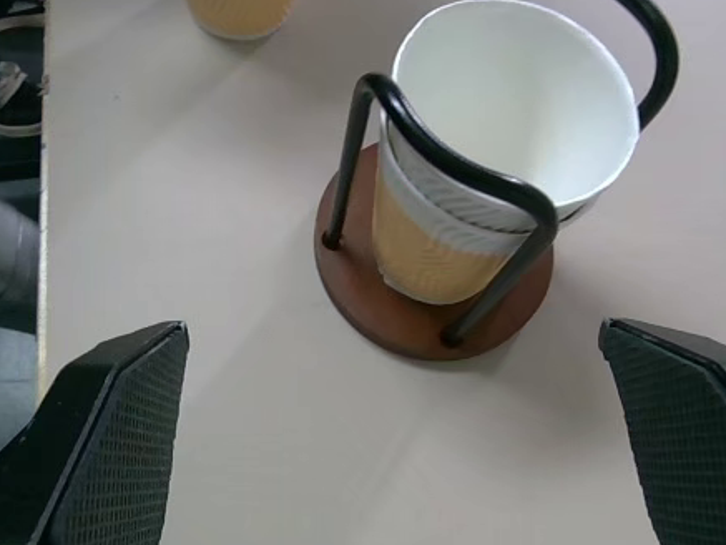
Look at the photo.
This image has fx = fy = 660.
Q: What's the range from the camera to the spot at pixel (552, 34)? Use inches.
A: 8.4 in
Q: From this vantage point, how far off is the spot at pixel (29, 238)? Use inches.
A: 17.5 in
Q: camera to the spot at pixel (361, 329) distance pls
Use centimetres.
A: 27.1 cm
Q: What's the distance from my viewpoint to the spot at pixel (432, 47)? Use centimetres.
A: 21.3 cm
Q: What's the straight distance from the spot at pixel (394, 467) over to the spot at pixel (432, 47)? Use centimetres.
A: 15.6 cm
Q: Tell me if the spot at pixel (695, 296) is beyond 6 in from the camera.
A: yes
